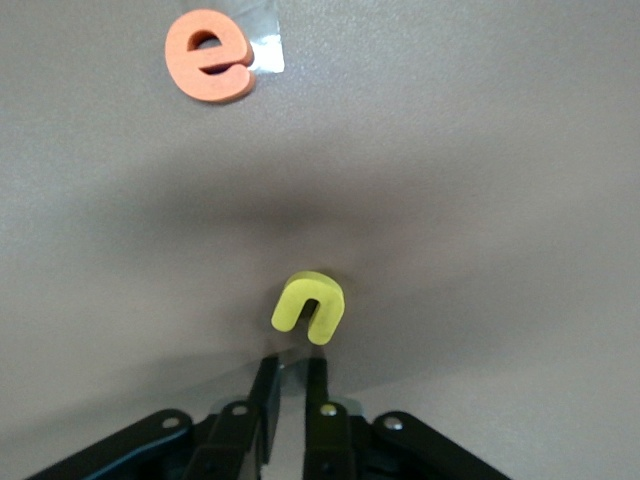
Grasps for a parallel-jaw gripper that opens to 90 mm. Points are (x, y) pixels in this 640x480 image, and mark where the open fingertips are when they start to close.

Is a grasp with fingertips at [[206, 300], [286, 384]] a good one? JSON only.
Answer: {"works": false, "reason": "misses"}

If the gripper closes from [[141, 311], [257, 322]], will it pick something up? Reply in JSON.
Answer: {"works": false, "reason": "misses"}

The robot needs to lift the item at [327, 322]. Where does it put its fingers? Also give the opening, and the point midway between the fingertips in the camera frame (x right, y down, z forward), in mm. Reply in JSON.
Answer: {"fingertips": [[249, 287], [364, 311]], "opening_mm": 44, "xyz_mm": [-6, 22, 145]}

